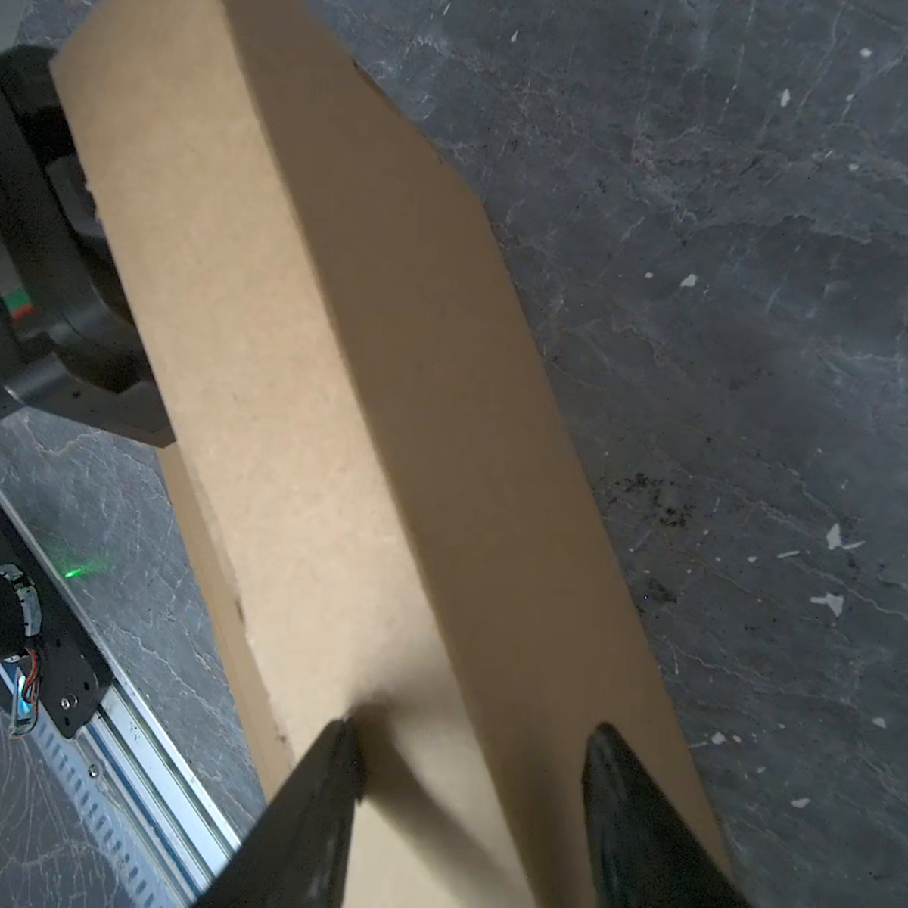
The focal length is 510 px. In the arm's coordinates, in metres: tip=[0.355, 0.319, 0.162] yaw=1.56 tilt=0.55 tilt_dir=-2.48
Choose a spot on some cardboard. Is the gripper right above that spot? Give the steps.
Cardboard: at (415, 591)
Spot straight below the gripper: (480, 745)
Gap right in the image ≈ -0.008 m
Gap up in the image ≈ 0.030 m
Image right, in the arm's axes = (cos(yaw), sin(yaw)) = (cos(1.56), sin(1.56)) = (0.011, 1.000)
Image up, in the arm's axes = (-sin(yaw), cos(yaw)) = (-1.000, 0.011)
Move = gap right * image right + gap up * image up = -0.008 * (0.011, 1.000) + 0.030 * (-1.000, 0.011) = (-0.030, -0.008) m
New position = tip + move = (0.355, 0.319) + (-0.030, -0.008) = (0.325, 0.311) m
Distance to move = sqrt((-0.030)^2 + (-0.008)^2) = 0.031 m
Lined up (within 0.02 m)? 0.031 >= 0.02, so no
